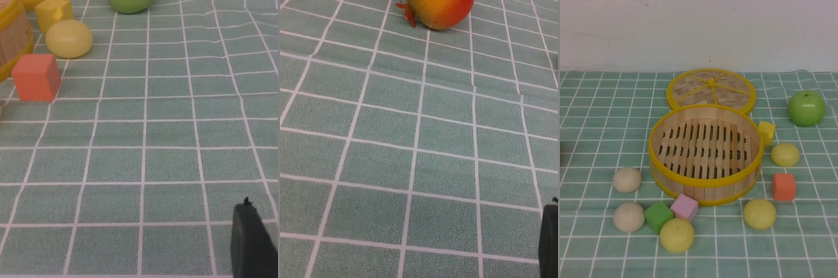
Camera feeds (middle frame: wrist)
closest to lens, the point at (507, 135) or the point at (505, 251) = The point at (505, 251).
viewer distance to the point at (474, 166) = 25.9 centimetres.
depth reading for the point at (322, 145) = 24.8 centimetres.
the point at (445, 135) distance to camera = 27.7 centimetres.
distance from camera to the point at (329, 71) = 30.2 centimetres.
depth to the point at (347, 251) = 19.9 centimetres.
